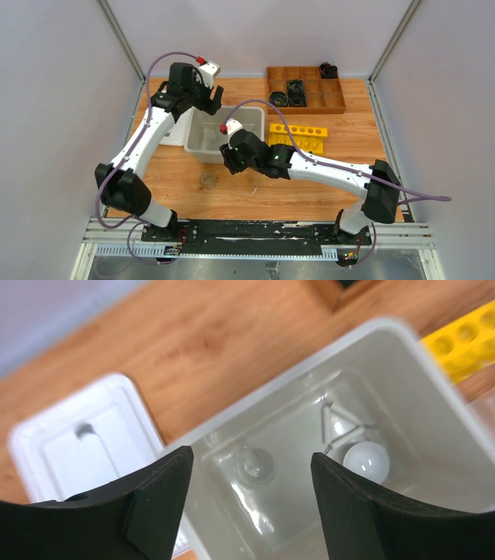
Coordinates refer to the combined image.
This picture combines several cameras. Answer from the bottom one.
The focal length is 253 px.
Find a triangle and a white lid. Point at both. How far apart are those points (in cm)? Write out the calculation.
Triangle: pixel (341, 429), depth ≈ 37.0 cm
White lid: pixel (87, 448), depth ≈ 39.0 cm
Offset across the image ≈ 39.0 cm
Depth offset = 39.0 − 37.0 = 2.0 cm
Straight-line distance = √(offset across the image² + depth offset²) = √(39.0² + 2.0²) = 39.1 cm
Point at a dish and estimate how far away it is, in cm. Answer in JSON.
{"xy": [366, 461], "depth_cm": 34.9}
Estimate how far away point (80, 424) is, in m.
0.394
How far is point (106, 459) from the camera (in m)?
0.388
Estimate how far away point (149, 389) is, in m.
0.393
